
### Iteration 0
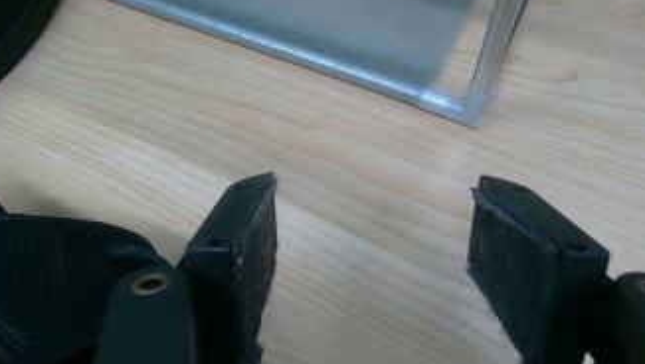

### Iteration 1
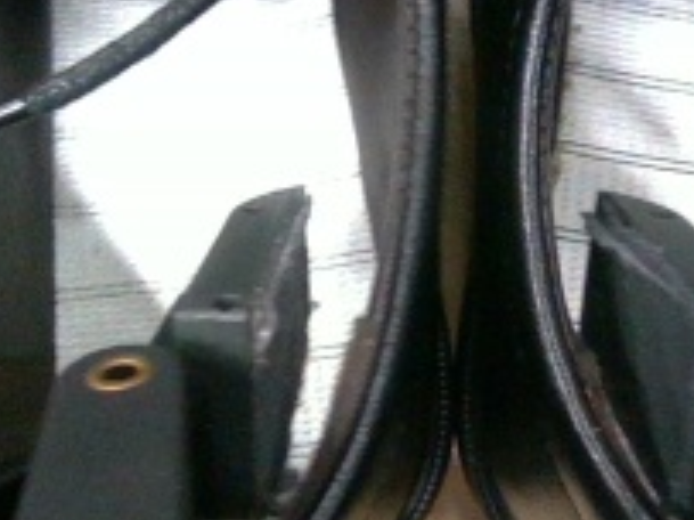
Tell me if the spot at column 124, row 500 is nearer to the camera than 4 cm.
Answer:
nope
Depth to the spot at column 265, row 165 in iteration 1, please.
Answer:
Around 16.5 cm.
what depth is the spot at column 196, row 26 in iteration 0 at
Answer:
Depth: 27.5 cm.
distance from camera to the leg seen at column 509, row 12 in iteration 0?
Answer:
Roughly 17.1 cm from the viewpoint.
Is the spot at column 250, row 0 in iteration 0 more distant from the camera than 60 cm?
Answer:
nope
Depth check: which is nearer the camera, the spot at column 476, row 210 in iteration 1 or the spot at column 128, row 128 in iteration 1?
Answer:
The spot at column 476, row 210 in iteration 1, I think.
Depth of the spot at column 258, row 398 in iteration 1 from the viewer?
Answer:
7.2 cm.
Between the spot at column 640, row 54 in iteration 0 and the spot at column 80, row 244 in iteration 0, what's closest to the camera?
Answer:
Pretty sure it's the spot at column 80, row 244 in iteration 0.
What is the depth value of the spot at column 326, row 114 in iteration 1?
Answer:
16.4 cm, roughly.
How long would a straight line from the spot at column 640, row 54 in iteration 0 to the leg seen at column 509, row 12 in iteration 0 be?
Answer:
roughly 13.3 cm
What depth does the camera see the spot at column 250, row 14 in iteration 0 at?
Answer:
I'd say 27.9 cm.
